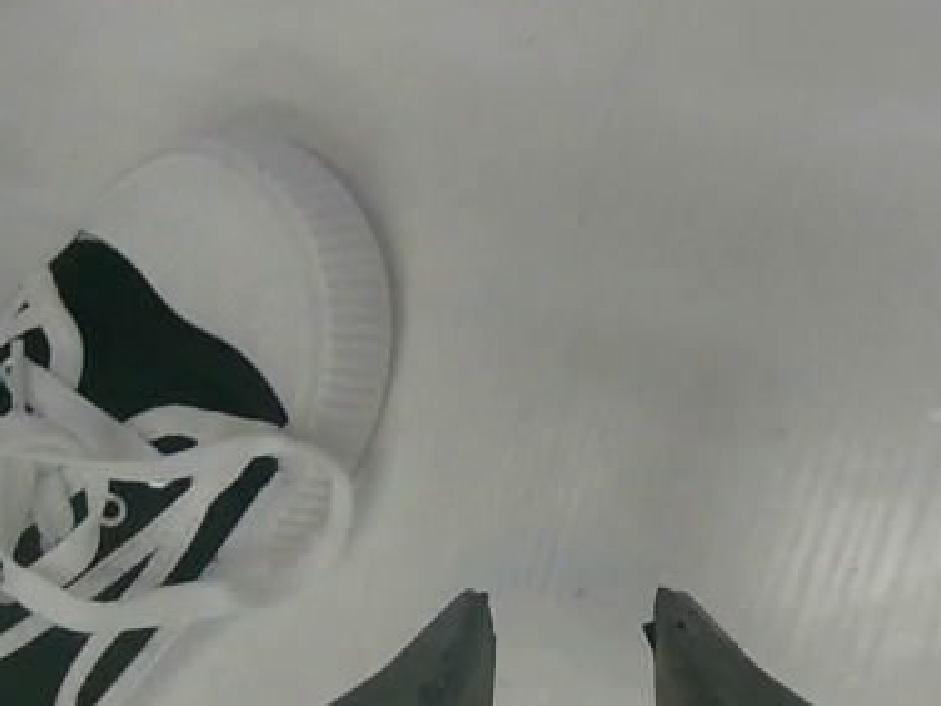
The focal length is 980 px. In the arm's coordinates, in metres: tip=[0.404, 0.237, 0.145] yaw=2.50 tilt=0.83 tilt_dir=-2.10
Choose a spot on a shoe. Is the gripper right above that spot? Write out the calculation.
Shoe: pixel (136, 474)
Going straight down, the gripper lands at: (633, 538)
Offset right in the image ≈ -0.121 m
Offset up in the image ≈ 0.020 m
Image right, in the arm's axes = (cos(yaw), sin(yaw)) = (cos(2.50), sin(2.50)) = (-0.801, 0.598)
Image up, in the arm's axes = (-sin(yaw), cos(yaw)) = (-0.598, -0.801)
Move = offset right × image right + offset up × image up = -0.121 × (-0.801, 0.598) + 0.020 × (-0.598, -0.801) = (0.085, -0.088) m
Goal = tip + move = (0.404, 0.237) + (0.085, -0.088) = (0.489, 0.149) m
Distance to move = √(0.085² + (-0.088)²) = 0.122 m
Lined up (within 0.02 m)? 0.122 ≥ 0.02, so no
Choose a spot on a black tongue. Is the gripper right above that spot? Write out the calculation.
Black tongue: pixel (146, 361)
Going straight down, the gripper lands at: (633, 538)
Offset right in the image ≈ -0.120 m
Offset up in the image ≈ 0.048 m
Image right, in the arm's axes = (cos(yaw), sin(yaw)) = (cos(2.50), sin(2.50)) = (-0.801, 0.598)
Image up, in the arm's axes = (-sin(yaw), cos(yaw)) = (-0.598, -0.801)
Move = offset right × image right + offset up × image up = -0.120 × (-0.801, 0.598) + 0.048 × (-0.598, -0.801) = (0.067, -0.110) m
Goal = tip + move = (0.404, 0.237) + (0.067, -0.110) = (0.471, 0.127) m
Distance to move = √(0.067² + (-0.110)²) = 0.129 m
Lined up (within 0.02 m)? 0.129 ≥ 0.02, so no
